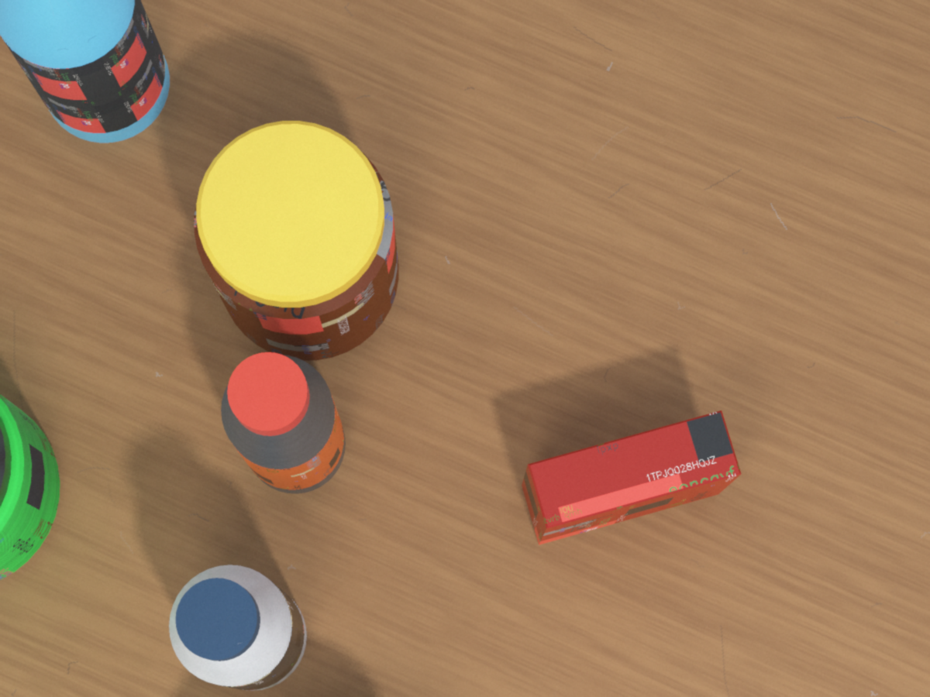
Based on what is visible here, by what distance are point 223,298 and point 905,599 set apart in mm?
325

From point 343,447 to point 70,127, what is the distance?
0.630 feet

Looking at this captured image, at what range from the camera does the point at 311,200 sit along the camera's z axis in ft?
2.539

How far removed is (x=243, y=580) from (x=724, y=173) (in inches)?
11.93

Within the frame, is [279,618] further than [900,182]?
No

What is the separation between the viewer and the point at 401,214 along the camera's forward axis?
892 millimetres

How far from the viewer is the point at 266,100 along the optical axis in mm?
902

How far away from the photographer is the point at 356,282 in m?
0.784

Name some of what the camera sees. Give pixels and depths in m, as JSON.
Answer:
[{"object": "bottle", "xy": [237, 629], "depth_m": 0.718}, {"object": "jar", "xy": [298, 239], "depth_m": 0.771}]

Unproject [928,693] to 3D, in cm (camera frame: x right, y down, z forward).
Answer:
(20.2, 15.0, 85.2)

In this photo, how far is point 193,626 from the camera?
28.28 inches

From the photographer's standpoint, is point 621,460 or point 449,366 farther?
point 449,366

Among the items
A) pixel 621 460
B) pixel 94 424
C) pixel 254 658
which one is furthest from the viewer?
pixel 94 424

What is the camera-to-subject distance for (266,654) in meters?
0.749

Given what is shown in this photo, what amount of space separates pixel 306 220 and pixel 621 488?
16.8 cm

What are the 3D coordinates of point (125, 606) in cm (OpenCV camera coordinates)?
(-14.9, 11.3, 85.7)

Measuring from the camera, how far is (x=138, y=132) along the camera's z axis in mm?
897

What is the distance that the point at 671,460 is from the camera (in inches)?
31.45
